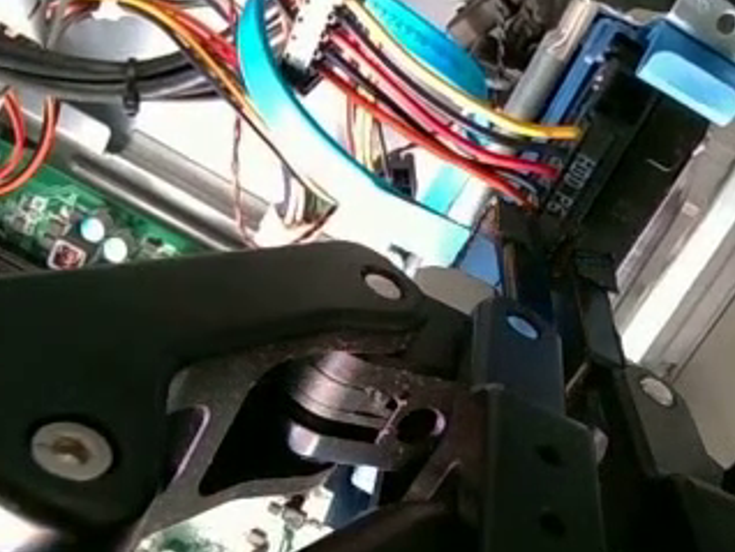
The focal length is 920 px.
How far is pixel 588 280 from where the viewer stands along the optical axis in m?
0.15

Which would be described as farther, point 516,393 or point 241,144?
point 241,144

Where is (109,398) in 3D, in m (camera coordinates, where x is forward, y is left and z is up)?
(0.078, 0.021, -0.010)

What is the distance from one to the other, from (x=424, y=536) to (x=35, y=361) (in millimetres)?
37

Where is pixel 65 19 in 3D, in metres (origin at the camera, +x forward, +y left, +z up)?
(0.273, 0.083, 0.071)

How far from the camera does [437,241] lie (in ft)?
0.52

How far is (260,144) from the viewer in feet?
1.06

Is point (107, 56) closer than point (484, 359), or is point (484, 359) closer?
point (484, 359)

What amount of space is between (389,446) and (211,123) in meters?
0.23

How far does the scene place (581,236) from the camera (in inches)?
6.23

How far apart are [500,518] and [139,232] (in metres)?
0.26

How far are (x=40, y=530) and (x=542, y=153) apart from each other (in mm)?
108

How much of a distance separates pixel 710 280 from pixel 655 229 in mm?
164

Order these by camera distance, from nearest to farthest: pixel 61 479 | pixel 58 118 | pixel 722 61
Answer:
pixel 61 479 < pixel 722 61 < pixel 58 118

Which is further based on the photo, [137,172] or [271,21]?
[137,172]

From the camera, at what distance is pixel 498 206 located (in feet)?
0.52

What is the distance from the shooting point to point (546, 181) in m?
0.15

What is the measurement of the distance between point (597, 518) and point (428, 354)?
0.119ft

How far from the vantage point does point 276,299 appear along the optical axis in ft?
0.33

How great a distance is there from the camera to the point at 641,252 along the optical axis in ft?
0.53

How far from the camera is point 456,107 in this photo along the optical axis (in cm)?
15.3

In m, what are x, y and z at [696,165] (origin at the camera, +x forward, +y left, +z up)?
(0.155, -0.057, 0.019)

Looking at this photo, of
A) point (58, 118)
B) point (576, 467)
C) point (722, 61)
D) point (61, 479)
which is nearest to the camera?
point (61, 479)
